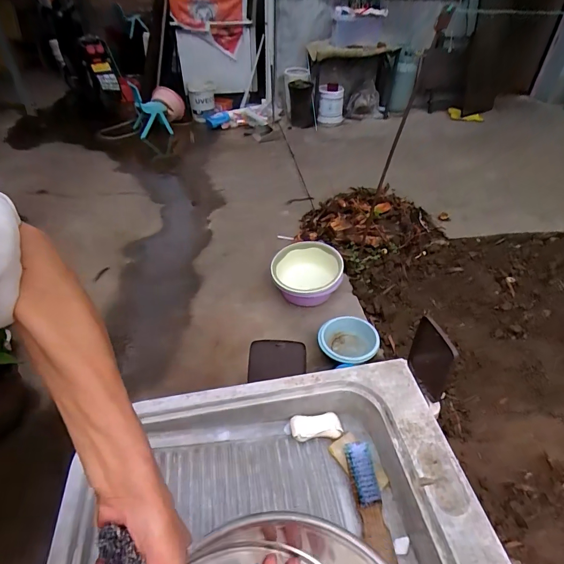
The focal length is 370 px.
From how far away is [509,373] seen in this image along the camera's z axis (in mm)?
1771

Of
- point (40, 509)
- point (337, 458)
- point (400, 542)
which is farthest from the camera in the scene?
point (40, 509)

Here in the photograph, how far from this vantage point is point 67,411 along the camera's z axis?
1.005 feet

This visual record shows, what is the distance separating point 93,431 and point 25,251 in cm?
15.7

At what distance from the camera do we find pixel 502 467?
1403mm

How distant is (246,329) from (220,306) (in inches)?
9.28

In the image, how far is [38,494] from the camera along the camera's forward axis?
1.411 metres

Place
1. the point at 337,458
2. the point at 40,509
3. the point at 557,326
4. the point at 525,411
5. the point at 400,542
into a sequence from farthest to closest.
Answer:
1. the point at 557,326
2. the point at 525,411
3. the point at 40,509
4. the point at 337,458
5. the point at 400,542

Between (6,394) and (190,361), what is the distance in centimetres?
69.8

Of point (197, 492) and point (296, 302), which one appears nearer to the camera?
point (197, 492)

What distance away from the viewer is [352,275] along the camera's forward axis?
85.83 inches

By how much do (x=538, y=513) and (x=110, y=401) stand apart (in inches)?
62.56

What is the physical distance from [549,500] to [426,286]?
1140 mm

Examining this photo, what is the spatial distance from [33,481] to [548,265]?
9.525 feet

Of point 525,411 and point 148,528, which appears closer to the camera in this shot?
point 148,528

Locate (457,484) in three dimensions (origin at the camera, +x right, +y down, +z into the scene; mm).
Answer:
(251, 289, 533)

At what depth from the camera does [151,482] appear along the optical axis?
0.996 ft

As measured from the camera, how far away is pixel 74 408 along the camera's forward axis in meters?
0.303

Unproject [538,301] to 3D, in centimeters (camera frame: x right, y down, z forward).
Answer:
(144.4, 11.0, 209.5)

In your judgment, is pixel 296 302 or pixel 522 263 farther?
pixel 522 263

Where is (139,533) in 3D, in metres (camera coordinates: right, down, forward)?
(-0.112, 0.198, 0.293)

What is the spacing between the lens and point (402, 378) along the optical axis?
665 mm

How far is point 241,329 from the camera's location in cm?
192.4
